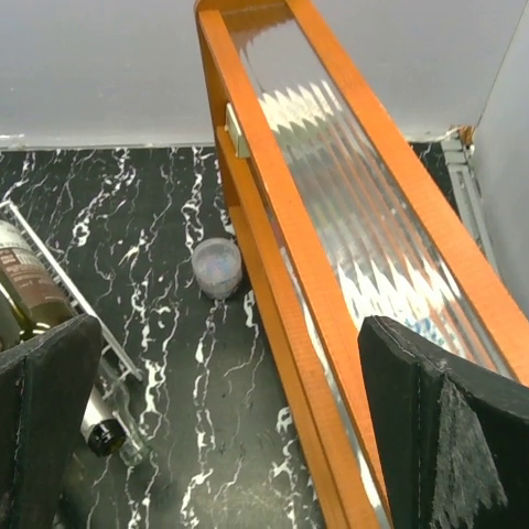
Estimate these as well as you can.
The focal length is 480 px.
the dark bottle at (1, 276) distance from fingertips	35.2 cm
